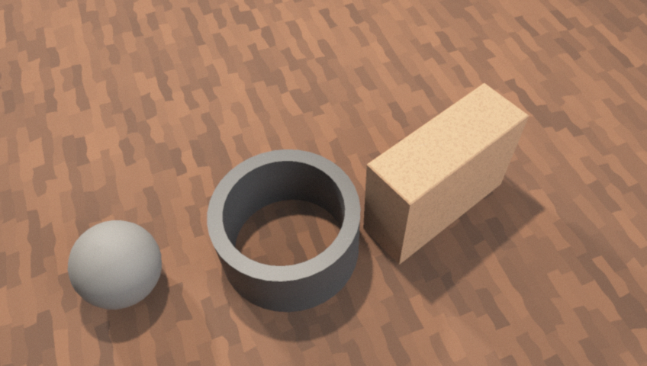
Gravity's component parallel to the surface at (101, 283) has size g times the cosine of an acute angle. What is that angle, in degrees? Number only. 40
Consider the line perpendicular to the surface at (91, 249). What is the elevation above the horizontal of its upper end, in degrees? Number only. 79
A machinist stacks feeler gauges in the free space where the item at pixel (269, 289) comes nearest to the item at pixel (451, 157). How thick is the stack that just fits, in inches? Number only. 0.2
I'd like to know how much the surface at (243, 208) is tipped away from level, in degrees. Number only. 90
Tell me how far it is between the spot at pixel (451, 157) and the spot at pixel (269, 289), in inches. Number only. 5.2
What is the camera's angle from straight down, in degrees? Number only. 34
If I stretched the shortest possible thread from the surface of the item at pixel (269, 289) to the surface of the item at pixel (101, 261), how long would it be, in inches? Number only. 1.4
